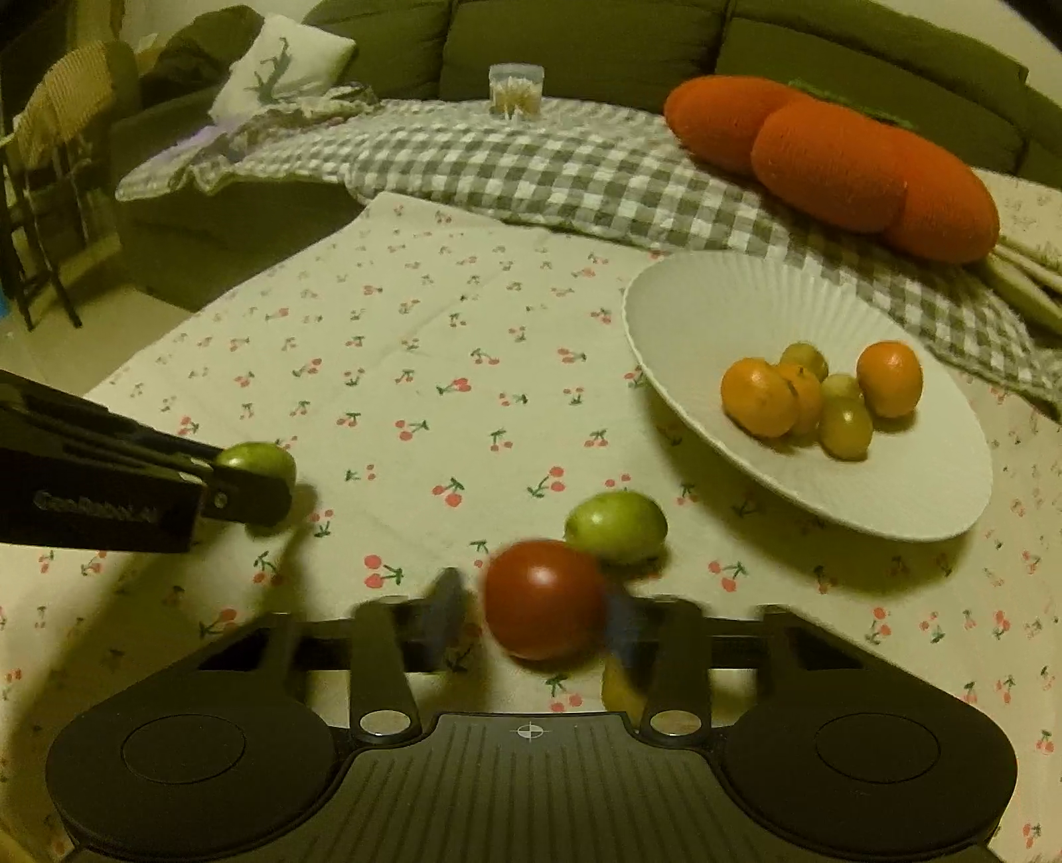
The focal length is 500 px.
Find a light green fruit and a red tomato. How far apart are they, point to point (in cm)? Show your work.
Light green fruit: pixel (616, 529), depth ≈ 15.3 cm
Red tomato: pixel (545, 597), depth ≈ 11.4 cm
Offset in the image plane ≈ 2.6 cm
Depth offset = 15.3 - 11.4 = 3.9 cm
Distance = √(offset in the image plane² + depth offset²) = √(2.6² + 3.9²) = 4.7 cm
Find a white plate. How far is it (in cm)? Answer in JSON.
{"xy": [731, 305], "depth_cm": 26.0}
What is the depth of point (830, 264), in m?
0.312
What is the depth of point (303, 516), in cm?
18.6
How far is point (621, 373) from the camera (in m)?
0.251
